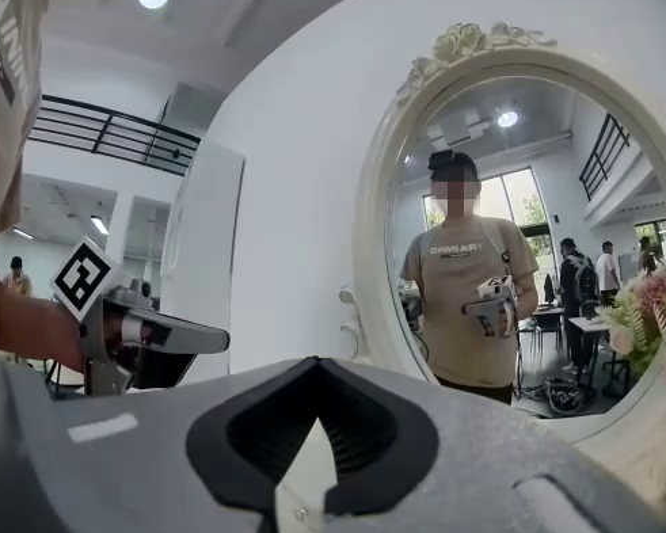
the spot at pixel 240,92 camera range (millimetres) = 1416
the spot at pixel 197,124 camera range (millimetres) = 3177
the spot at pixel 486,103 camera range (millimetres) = 248
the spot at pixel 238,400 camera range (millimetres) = 61
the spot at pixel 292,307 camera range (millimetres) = 534
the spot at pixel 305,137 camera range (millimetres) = 577
